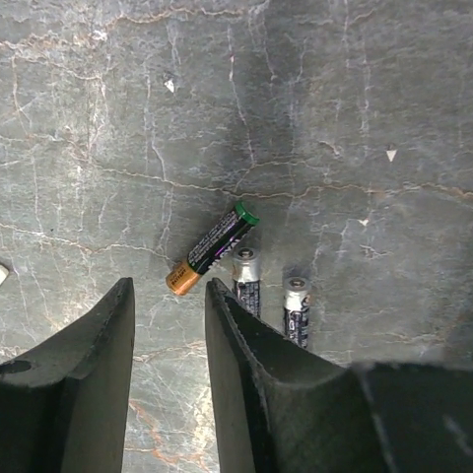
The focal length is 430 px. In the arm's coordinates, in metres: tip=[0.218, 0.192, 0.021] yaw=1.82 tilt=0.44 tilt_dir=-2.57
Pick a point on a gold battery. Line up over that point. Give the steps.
Gold battery: pixel (183, 276)
Where the gripper would land: (173, 272)
Error right in the image ≈ 0.004 m
Error up in the image ≈ -0.001 m
Image right, in the arm's axes = (cos(yaw), sin(yaw)) = (cos(1.82), sin(1.82)) = (-0.247, 0.969)
Image up, in the arm's axes = (-sin(yaw), cos(yaw)) = (-0.969, -0.247)
Move = error right × image right + error up × image up = 0.004 × (-0.247, 0.969) + (-0.001) × (-0.969, -0.247) = (0.000, 0.004) m
New position = tip + move = (0.218, 0.192) + (0.000, 0.004) = (0.218, 0.196) m
Distance to move = √(0.000² + 0.004²) = 0.004 m
Lined up to begin with (within 0.02 m)? 0.004 < 0.02, so yes
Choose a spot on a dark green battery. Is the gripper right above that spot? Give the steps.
Dark green battery: pixel (238, 221)
Where the gripper would land: (173, 272)
Error right in the image ≈ 0.022 m
Error up in the image ≈ 0.023 m
Image right, in the arm's axes = (cos(yaw), sin(yaw)) = (cos(1.82), sin(1.82)) = (-0.247, 0.969)
Image up, in the arm's axes = (-sin(yaw), cos(yaw)) = (-0.969, -0.247)
Move = error right × image right + error up × image up = 0.022 × (-0.247, 0.969) + 0.023 × (-0.969, -0.247) = (-0.028, 0.016) m
New position = tip + move = (0.218, 0.192) + (-0.028, 0.016) = (0.190, 0.208) m
Distance to move = √((-0.028)² + 0.016²) = 0.032 m
Lined up (within 0.02 m)? 0.032 ≥ 0.02, so no
